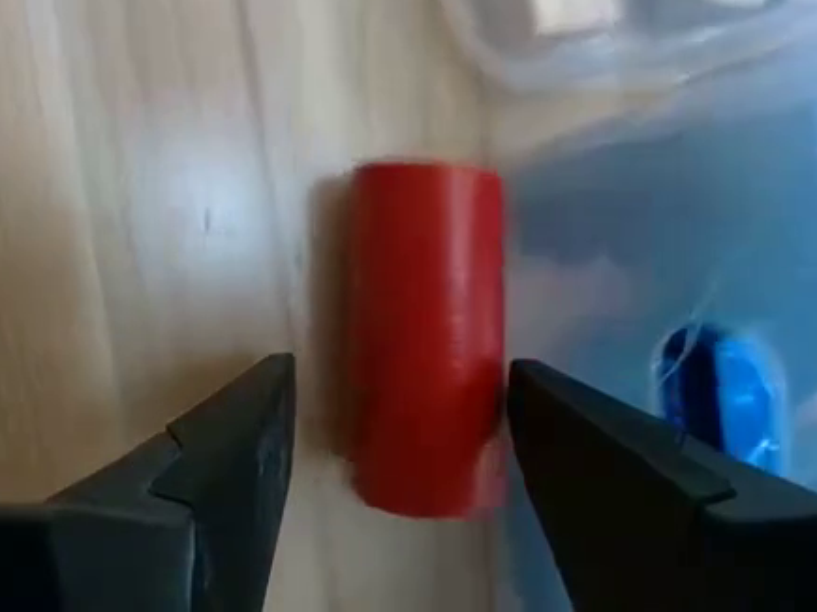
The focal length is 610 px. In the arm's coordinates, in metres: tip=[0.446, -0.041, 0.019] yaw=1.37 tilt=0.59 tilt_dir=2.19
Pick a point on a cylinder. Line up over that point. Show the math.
Cylinder: pixel (425, 243)
Going straight down, the gripper lands at: (410, 380)
Offset right in the image ≈ -0.001 m
Offset up in the image ≈ 0.024 m
Image right, in the arm's axes = (cos(yaw), sin(yaw)) = (cos(1.37), sin(1.37)) = (0.199, 0.980)
Image up, in the arm's axes = (-sin(yaw), cos(yaw)) = (-0.980, 0.199)
Move = offset right × image right + offset up × image up = -0.001 × (0.199, 0.980) + 0.024 × (-0.980, 0.199) = (-0.024, 0.004) m
New position = tip + move = (0.446, -0.041) + (-0.024, 0.004) = (0.422, -0.037) m
Distance to move = √((-0.024)² + 0.004²) = 0.024 m
Lined up before moving (within 0.02 m)? 0.024 ≥ 0.02, so no
